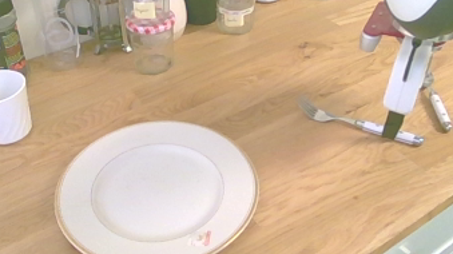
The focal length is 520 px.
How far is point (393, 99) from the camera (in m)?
0.628
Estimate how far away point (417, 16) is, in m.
0.500
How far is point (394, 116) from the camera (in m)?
0.724
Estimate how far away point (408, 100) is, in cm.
62.0
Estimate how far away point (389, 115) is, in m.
0.727
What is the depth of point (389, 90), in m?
0.626
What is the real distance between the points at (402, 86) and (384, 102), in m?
0.031
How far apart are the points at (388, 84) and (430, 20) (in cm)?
14.3
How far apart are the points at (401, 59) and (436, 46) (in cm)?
7.3
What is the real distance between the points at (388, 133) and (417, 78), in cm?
16.1
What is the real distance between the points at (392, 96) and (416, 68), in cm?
4.4
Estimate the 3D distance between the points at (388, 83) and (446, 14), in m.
0.155
